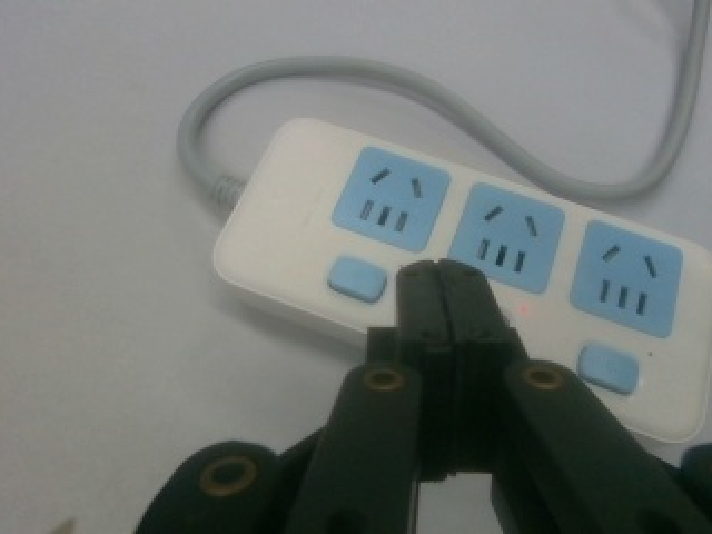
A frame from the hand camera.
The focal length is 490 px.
The white power strip @ 357,205 lies at roughly 17 cm from the camera.
The true width of the small blue switch button @ 357,277 is 2 cm.
The distance between the lens and the small blue switch button @ 357,277 is 16 cm.
